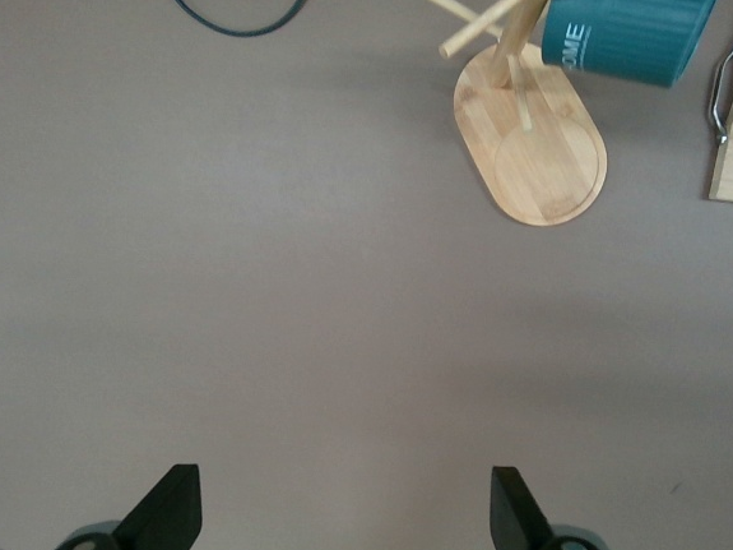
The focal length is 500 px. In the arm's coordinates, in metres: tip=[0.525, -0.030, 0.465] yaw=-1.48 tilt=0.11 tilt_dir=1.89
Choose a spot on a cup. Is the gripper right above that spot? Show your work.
Cup: pixel (627, 36)
Where the gripper would land: (409, 315)
Offset right in the picture ≈ 0.166 m
Offset up in the picture ≈ 0.225 m
Picture right, in the arm's axes = (cos(yaw), sin(yaw)) = (cos(-1.48), sin(-1.48)) = (0.091, -0.996)
Picture up, in the arm's axes = (-sin(yaw), cos(yaw)) = (0.996, 0.091)
Move = offset right × picture right + offset up × picture up = 0.166 × (0.091, -0.996) + 0.225 × (0.996, 0.091) = (0.239, -0.145) m
Target = tip + move = (0.525, -0.030) + (0.239, -0.145) = (0.764, -0.175) m
Distance to move = √(0.239² + (-0.145)²) = 0.280 m
Lined up (within 0.02 m)? 0.280 ≥ 0.02, so no
